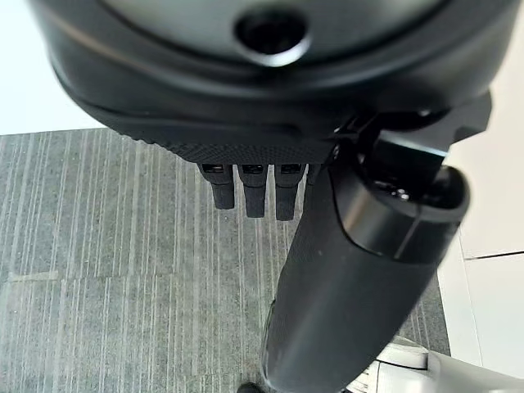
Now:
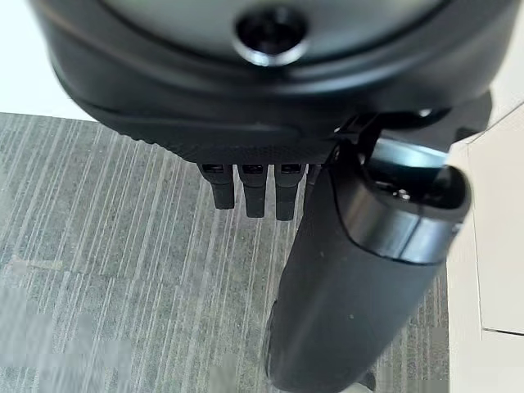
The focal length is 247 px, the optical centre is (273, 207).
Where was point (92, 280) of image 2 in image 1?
[88, 283]
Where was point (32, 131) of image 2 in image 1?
[4, 151]
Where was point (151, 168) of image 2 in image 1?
[125, 166]
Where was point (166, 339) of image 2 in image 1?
[170, 325]
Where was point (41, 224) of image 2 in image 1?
[30, 239]
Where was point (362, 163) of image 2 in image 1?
on the gripper
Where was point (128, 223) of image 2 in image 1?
[113, 223]
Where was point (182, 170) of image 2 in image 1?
[156, 163]
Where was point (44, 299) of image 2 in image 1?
[47, 309]
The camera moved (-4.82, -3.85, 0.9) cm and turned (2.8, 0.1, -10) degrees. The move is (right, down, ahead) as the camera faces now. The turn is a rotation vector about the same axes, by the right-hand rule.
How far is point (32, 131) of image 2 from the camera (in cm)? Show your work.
In image 1: (4, 151)
Lens distortion: too large to triangulate
Estimated depth ≈ 67.1 cm
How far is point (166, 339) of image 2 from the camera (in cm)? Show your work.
In image 1: (170, 325)
Lens distortion: small
With the camera's turn undone = (170, 325) rotated by (-2.8, -0.1, 10) degrees = (147, 320)
Shift in x = 147 − 166 = -19 px
Pixels from centre = 147 − 273 = -126 px
Depth = (focal length × move right − pixels from centre × move ahead) / shift = (247 × (-4.82) − (-126) × 0.9) / (-19) = (-1190.54 − (-113.4)) / (-19) = -1077.14 / (-19) = 56.7 cm
